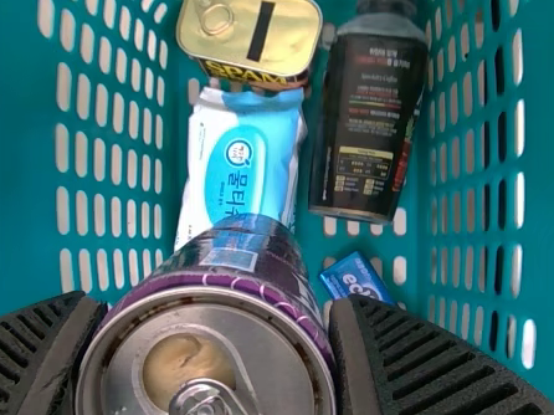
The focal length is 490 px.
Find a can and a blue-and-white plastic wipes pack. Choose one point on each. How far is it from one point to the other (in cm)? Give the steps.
Can: pixel (252, 35), depth ≈ 33.6 cm
Blue-and-white plastic wipes pack: pixel (246, 134), depth ≈ 33.6 cm
Difference across the image ≈ 7.0 cm
Depth difference = 33.6 - 33.6 = 0.0 cm
Distance = √(difference across the image² + depth difference²) = √(7.0² + 0.0²) = 7.0 cm
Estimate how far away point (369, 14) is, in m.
0.319
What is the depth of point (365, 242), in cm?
37.6
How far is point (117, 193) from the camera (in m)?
0.314
